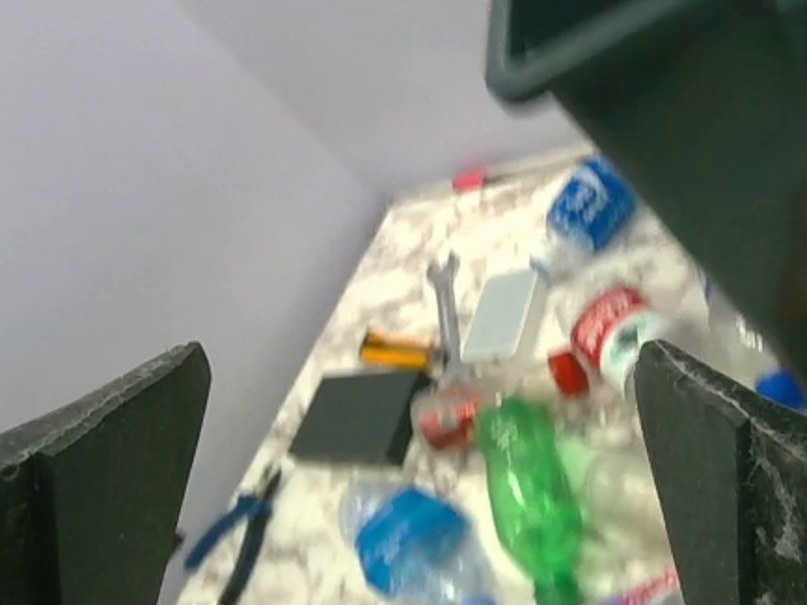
- From the green bottle, is the gripper toward the left or right edge of the image?
- Left
- Which lateral direction in the image, right or left, should the red label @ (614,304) be shifted to align with the gripper?
- Left
- Tell me whether the green bottle needs to go down or up in the image to reach the red label.
- Up
- gripper goes 0.4 m forward, fingertips short of the red label? Reply YES or NO.
- NO
- Does forward motion of 0.2 m put the gripper's fingertips on the far side of the point level with the green bottle? Reply YES or NO.
- YES
